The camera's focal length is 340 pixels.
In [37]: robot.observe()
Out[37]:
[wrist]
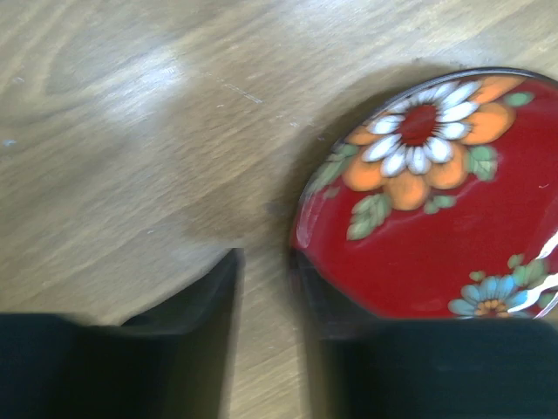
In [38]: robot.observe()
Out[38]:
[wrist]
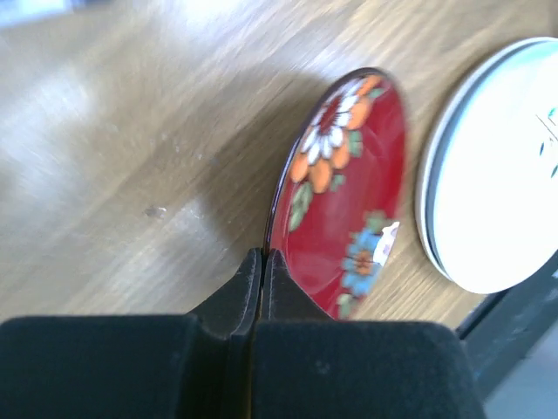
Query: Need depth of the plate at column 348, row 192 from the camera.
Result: 20.7 cm, roughly.
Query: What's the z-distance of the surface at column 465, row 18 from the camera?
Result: Depth: 23.8 cm.
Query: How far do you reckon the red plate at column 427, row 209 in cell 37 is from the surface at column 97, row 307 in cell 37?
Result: Around 16.7 cm, point to point.
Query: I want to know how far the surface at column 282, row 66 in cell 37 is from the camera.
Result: I'd say 13.6 cm.
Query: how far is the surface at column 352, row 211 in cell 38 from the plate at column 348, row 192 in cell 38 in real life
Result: Straight line: 1.5 cm.
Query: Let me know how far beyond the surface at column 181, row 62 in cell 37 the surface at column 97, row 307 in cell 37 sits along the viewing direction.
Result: 3.7 cm.
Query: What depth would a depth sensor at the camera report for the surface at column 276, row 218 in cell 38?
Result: The surface at column 276, row 218 in cell 38 sits about 14.8 cm away.
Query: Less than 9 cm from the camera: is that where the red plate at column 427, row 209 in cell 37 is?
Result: no
